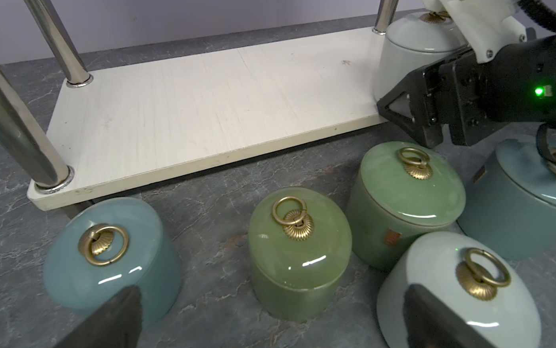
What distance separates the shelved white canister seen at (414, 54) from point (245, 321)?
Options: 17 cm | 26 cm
26 cm
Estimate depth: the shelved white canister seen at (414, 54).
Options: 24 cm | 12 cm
24 cm
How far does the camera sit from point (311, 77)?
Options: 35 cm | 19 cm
35 cm
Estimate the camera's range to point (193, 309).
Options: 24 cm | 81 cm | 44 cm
24 cm
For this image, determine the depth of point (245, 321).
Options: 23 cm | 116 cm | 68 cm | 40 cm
23 cm
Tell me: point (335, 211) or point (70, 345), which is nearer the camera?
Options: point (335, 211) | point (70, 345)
point (70, 345)
